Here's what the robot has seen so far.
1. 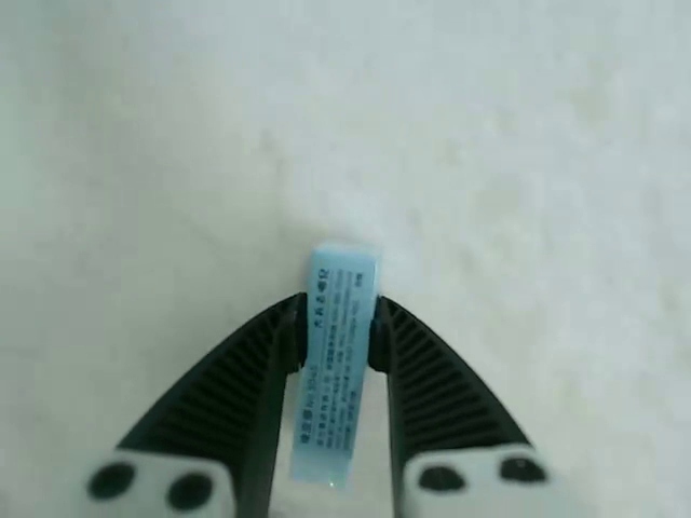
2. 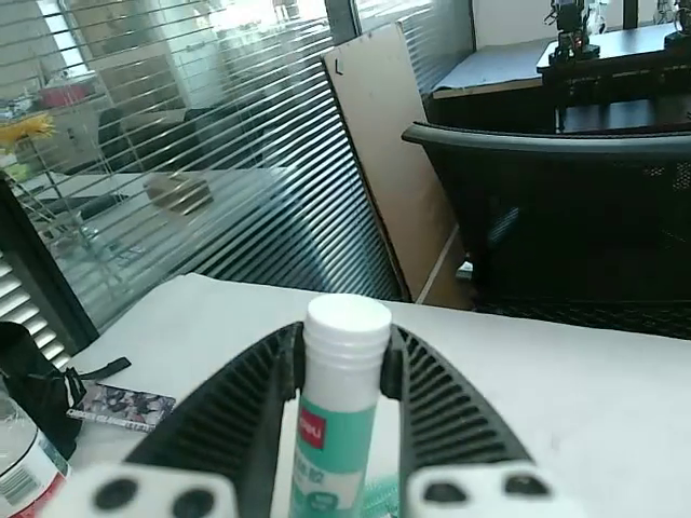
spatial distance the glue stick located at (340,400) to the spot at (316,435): 14 millimeters.
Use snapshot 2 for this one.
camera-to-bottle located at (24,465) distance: 362 millimeters.
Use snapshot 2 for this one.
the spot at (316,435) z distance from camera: 137 millimeters.
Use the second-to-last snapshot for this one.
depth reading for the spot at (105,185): 152 millimeters.
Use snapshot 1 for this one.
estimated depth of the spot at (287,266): 151 millimeters.
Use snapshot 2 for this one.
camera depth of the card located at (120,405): 538 millimeters.
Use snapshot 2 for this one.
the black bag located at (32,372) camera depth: 502 millimeters.
